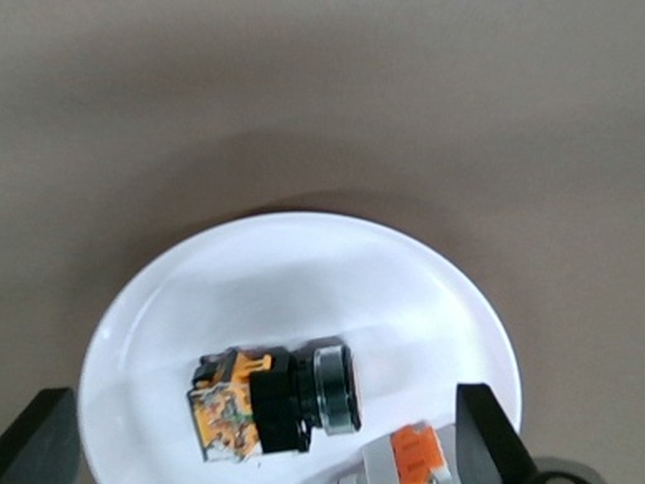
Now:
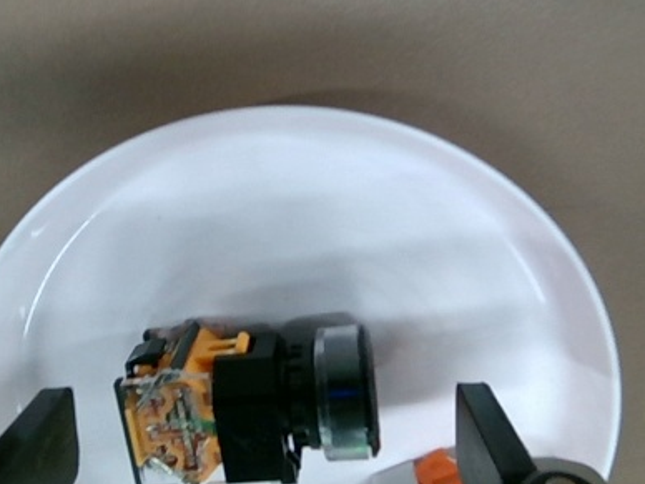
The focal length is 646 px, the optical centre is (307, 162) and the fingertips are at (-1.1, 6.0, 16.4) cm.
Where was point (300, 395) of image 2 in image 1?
[306, 394]
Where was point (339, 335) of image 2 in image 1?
[330, 353]
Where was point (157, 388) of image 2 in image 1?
[214, 395]
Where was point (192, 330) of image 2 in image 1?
[232, 355]
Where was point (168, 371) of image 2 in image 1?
[221, 384]
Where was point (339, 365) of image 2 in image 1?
[330, 373]
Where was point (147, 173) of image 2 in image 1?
[195, 256]
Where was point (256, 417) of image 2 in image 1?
[279, 410]
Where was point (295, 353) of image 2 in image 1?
[302, 366]
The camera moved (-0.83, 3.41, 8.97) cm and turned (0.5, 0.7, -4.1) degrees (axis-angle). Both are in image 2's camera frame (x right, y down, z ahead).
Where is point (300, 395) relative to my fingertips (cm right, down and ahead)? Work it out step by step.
Match in image 1: (306, 394)
Lens distortion: small
Without the rotation = (306, 394) rotated by (-0.5, -0.7, 4.1) degrees = (281, 399)
Shift in x = 281 - 300 = -19 px
Pixels from centre = 281 - 307 = -26 px
Depth = (focal length * move right - pixels from centre * move ahead) / shift = (646 * (-0.83) - (-26) * 8.97) / (-19) = (-536.18 - (-233.22)) / (-19) = -302.96 / (-19) = 15.9 cm
Right of the camera = (x - centre x) * depth / focal length = (300 - 307) * 15.9 / 646 = -0.2 cm
Down from the camera = (y - centre y) * depth / focal length = (395 - 162) * 15.9 / 646 = 5.7 cm
Offset = (right, down, depth) - fingertips = (-0.2, 5.7, 15.9) - (-1.1, 6.0, 16.4) = (0.9, -0.3, -0.5) cm
Between the fingers? yes
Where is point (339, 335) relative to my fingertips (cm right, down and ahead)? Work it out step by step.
Match in image 1: (330, 353)
Lens distortion: small
Without the rotation = (330, 353) rotated by (-0.5, -0.7, 4.1) degrees = (308, 360)
Shift in x = 308 - 339 = -31 px
Pixels from centre = 308 - 307 = 1 px
Depth = (focal length * move right - pixels from centre * move ahead) / shift = (646 * (-0.83) - 1 * 8.97) / (-31) = (-536.18 - 8.97) / (-31) = -545.15 / (-31) = 17.6 cm
Right of the camera = (x - centre x) * depth / focal length = (339 - 307) * 17.6 / 646 = 0.9 cm
Down from the camera = (y - centre y) * depth / focal length = (335 - 162) * 17.6 / 646 = 4.7 cm
Offset = (right, down, depth) - fingertips = (0.9, 4.7, 17.6) - (-1.1, 6.0, 16.4) = (2.0, -1.3, 1.2) cm
Between the fingers? maybe
